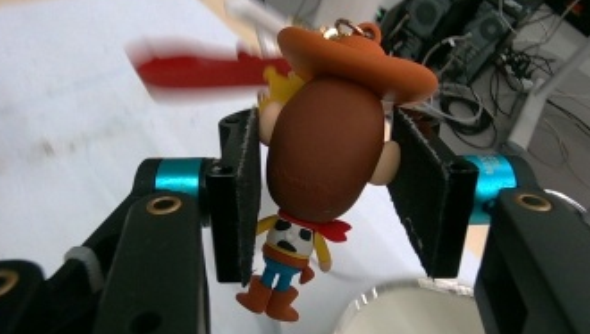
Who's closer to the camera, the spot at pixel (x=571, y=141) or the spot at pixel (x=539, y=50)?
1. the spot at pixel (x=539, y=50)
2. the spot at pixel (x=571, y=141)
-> 2
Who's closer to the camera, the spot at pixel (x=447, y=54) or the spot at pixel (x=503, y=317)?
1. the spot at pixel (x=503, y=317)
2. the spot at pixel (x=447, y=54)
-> 1
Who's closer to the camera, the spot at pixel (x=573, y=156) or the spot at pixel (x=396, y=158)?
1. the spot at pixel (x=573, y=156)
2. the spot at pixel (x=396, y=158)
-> 2
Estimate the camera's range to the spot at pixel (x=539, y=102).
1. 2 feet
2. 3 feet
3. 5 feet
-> 3
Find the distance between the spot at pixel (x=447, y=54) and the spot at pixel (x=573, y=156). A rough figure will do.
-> 2 feet
